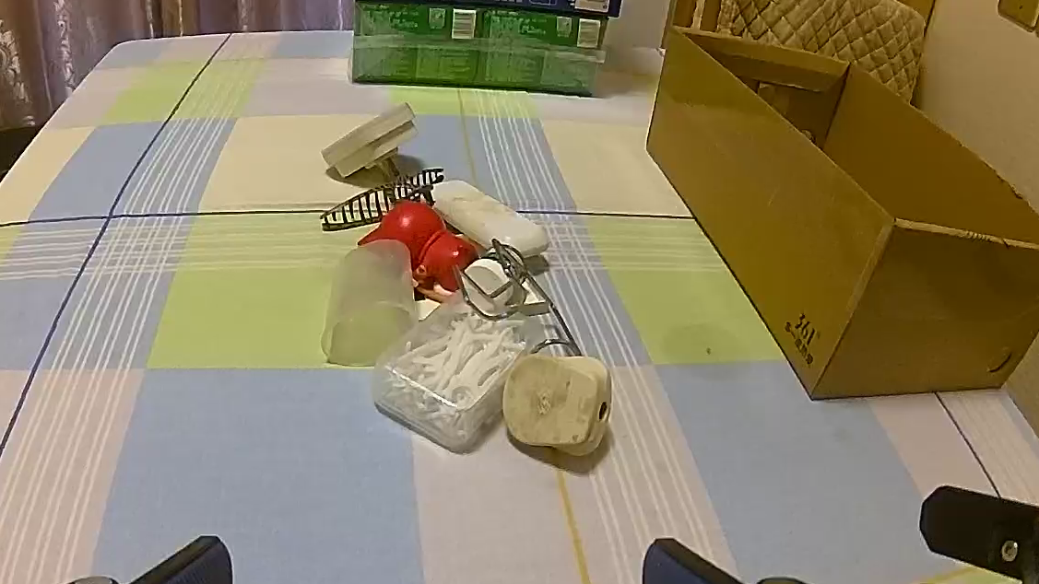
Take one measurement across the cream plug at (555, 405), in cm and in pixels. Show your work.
Actual size ~ 4.7 cm
Opposite edges: (545, 449), (568, 353)
Apparent size = sqrt((568 - 545)**2 + (449 - 353)**2) = 99 px
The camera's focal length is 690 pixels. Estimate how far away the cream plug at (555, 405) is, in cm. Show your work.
Depth = focal length * actual size / apparent size = 690 * 4.7 / 99 = 32.8 cm
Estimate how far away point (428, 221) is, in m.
0.421
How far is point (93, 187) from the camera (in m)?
0.507
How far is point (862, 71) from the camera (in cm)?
53.3
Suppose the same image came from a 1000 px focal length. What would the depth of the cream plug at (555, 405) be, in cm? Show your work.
Depth = focal length * actual size / apparent size = 1000 * 4.7 / 99 = 47.5 cm
